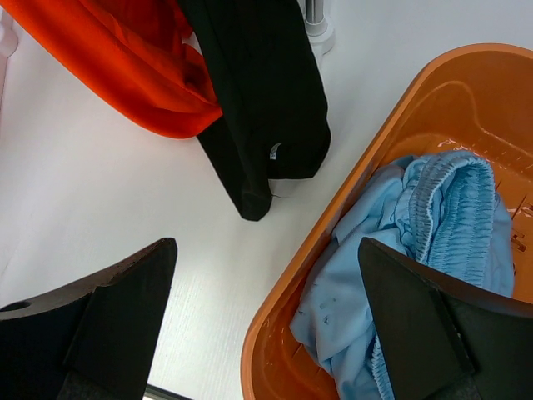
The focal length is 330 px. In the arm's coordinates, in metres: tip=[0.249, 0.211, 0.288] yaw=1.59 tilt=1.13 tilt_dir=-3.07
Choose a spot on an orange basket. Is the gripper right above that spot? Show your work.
Orange basket: at (469, 102)
Going straight down, the gripper lands at: (284, 264)
Error right in the picture ~ 0.193 m
Error up in the picture ~ 0.171 m
Picture right, in the arm's axes = (cos(yaw), sin(yaw)) = (cos(1.59), sin(1.59)) = (-0.019, 1.000)
Picture up, in the arm's axes = (-sin(yaw), cos(yaw)) = (-1.000, -0.019)
Move = error right * picture right + error up * picture up = 0.193 * (-0.019, 1.000) + 0.171 * (-1.000, -0.019) = (-0.175, 0.190) m
Target = tip + move = (0.249, 0.211) + (-0.175, 0.190) = (0.074, 0.401) m
Distance to move = sqrt((-0.175)**2 + 0.190**2) = 0.258 m
Lined up (within 0.02 m)? 0.258 >= 0.02, so no
